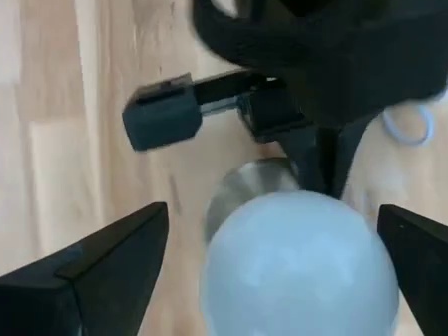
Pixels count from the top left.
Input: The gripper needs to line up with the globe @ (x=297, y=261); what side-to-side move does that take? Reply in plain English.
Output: With respect to the gripper tips, the lateral displacement of the globe @ (x=297, y=261) is 4 mm to the right.
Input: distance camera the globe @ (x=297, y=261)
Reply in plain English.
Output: The range from the camera to the globe @ (x=297, y=261) is 88 mm.
